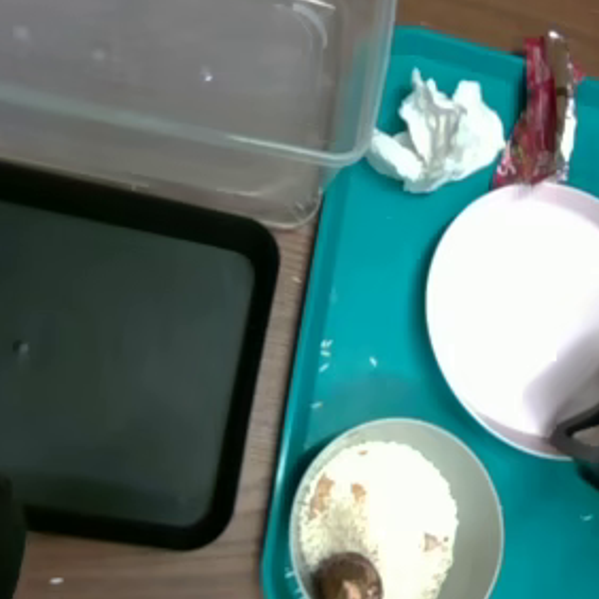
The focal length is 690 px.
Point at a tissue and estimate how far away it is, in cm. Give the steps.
Position in the image: (449, 143)
Opposite edges: (399, 109), (485, 165)
Size in the image = √((485 - 399)² + (165 - 109)²) = 103 px
Actual size ≈ 7.0 cm
Depth = focal length · actual size / size in the image = 690 · 7.0 / 103 = 46.9 cm
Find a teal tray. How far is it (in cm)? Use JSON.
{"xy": [587, 589], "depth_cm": 43.2}
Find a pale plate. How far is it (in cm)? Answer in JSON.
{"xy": [553, 311], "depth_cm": 47.9}
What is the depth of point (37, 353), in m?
0.393
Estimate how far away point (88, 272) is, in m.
0.411
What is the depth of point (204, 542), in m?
0.374
